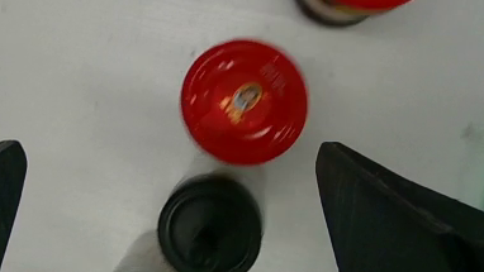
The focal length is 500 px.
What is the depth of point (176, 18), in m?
0.394
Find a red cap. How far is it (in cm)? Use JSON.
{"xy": [242, 98], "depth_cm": 25.5}
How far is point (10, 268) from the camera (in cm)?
42.0
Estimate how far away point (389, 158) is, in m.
0.376
